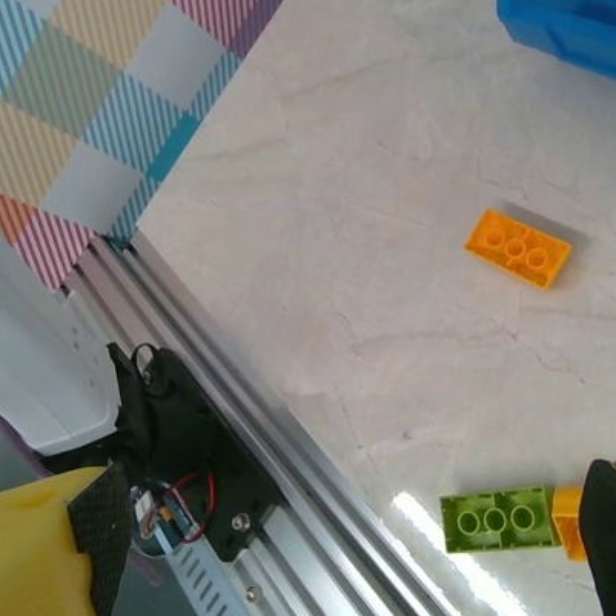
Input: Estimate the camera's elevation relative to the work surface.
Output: ~14.7 inches
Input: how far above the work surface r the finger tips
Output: ~11.4 inches
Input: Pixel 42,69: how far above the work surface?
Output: ~5.6 inches
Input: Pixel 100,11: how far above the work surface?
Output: ~4.9 inches
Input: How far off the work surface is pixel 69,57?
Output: ~5.0 inches
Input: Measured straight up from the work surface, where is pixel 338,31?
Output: ~0.0 inches
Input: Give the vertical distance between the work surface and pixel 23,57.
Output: ~6.4 inches
